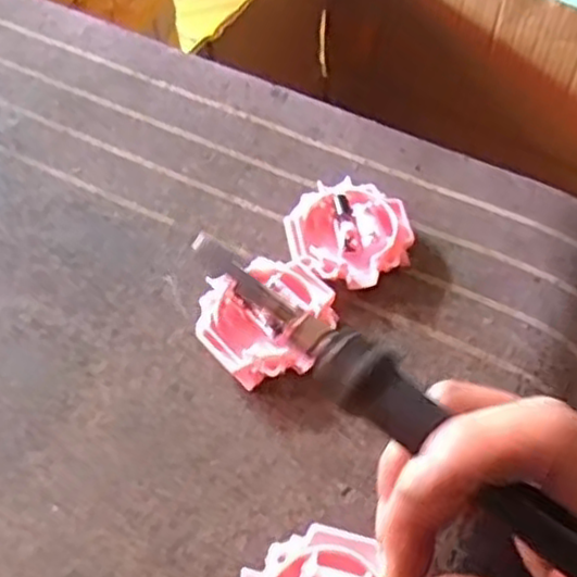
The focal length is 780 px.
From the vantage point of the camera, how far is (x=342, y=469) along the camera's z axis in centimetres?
29.1

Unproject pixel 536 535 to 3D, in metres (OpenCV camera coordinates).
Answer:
(0.066, 0.065, 0.209)

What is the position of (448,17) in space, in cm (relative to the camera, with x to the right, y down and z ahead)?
(16.5, -28.1, 78.8)

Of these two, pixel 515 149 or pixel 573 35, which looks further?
pixel 515 149

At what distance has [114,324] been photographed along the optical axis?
33.1 centimetres

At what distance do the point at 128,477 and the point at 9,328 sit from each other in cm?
8.5

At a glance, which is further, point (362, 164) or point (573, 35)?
point (573, 35)

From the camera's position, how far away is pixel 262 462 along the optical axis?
0.296m

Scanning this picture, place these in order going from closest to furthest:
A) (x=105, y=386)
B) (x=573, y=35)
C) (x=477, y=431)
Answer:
(x=477, y=431) → (x=105, y=386) → (x=573, y=35)

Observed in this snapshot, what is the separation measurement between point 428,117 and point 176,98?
56.3cm

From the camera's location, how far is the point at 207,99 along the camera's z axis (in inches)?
15.91

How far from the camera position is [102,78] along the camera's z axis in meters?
0.413

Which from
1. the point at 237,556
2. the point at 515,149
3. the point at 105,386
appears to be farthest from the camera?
the point at 515,149

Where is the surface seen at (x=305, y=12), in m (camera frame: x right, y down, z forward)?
(0.019, -0.316, 0.879)

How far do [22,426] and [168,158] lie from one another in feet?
0.470

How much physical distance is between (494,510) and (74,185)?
24.8 centimetres

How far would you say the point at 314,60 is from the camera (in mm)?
921

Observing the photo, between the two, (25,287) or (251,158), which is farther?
(251,158)

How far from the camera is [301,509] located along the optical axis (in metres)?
0.284

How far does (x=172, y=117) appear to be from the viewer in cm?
39.7

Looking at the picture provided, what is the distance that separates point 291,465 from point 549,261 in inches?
5.72

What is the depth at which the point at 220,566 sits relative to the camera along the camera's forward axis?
275mm

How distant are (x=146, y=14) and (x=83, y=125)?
0.547 meters
